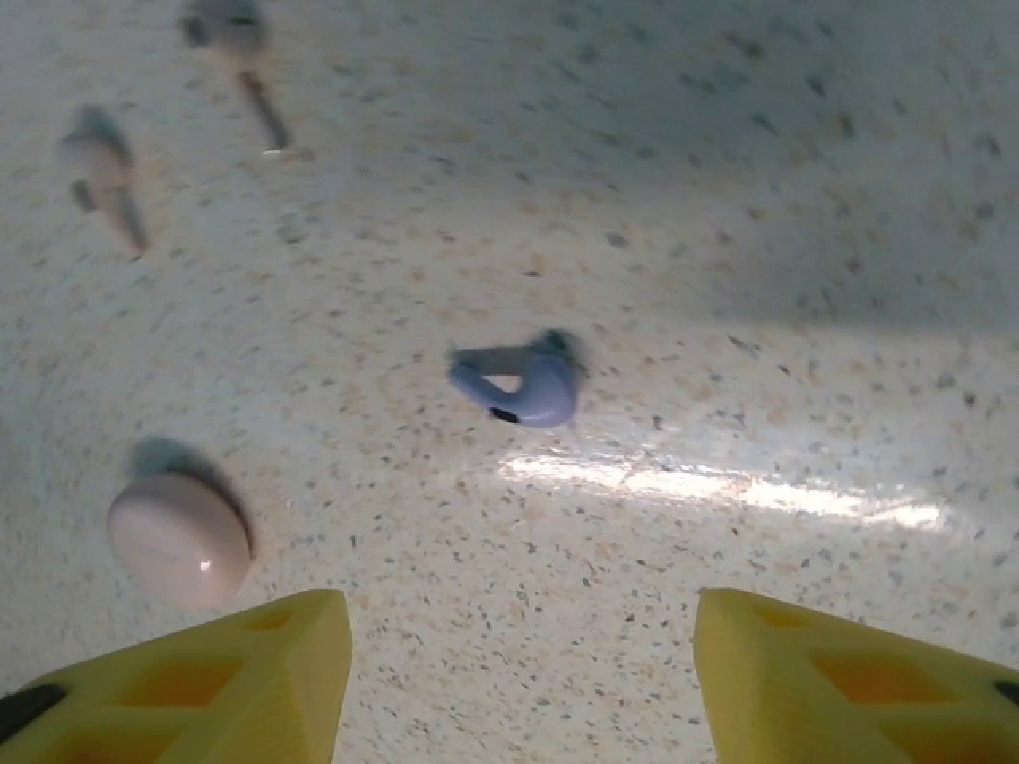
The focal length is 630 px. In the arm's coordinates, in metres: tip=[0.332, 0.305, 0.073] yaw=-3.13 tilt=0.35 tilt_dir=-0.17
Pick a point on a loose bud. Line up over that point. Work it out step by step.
Loose bud: pixel (529, 389)
Spot straight below the gripper: (609, 436)
Gap right in the picture ≈ -0.017 m
Gap up in the picture ≈ 0.012 m
Picture right, in the arm's axes = (cos(yaw), sin(yaw)) = (cos(-3.13), sin(-3.13)) = (-1.000, -0.012)
Picture up, in the arm's axes = (-sin(yaw), cos(yaw)) = (0.012, -1.000)
Move = gap right · picture right + gap up · picture up = -0.017 · (-1.000, -0.012) + 0.012 · (0.012, -1.000) = (0.017, -0.012) m
New position = tip + move = (0.332, 0.305) + (0.017, -0.012) = (0.349, 0.293) m
Length of the move = √(0.017² + (-0.012)²) = 0.021 m
Already lined up (within 0.02 m)? 0.021 ≥ 0.02, so no
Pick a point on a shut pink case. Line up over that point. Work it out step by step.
Shut pink case: pixel (179, 538)
Spot straight below the gripper: (609, 436)
Gap right in the picture ≈ -0.128 m
Gap up in the picture ≈ -0.048 m
Picture right, in the arm's axes = (cos(yaw), sin(yaw)) = (cos(-3.13), sin(-3.13)) = (-1.000, -0.012)
Picture up, in the arm's axes = (-sin(yaw), cos(yaw)) = (0.012, -1.000)
Move = gap right · picture right + gap up · picture up = -0.128 · (-1.000, -0.012) + (-0.048) · (0.012, -1.000) = (0.127, 0.050) m
New position = tip + move = (0.332, 0.305) + (0.127, 0.050) = (0.459, 0.355) m
Length of the move = √(0.127² + 0.050²) = 0.136 m
Already lined up (within 0.02 m)? 0.136 ≥ 0.02, so no
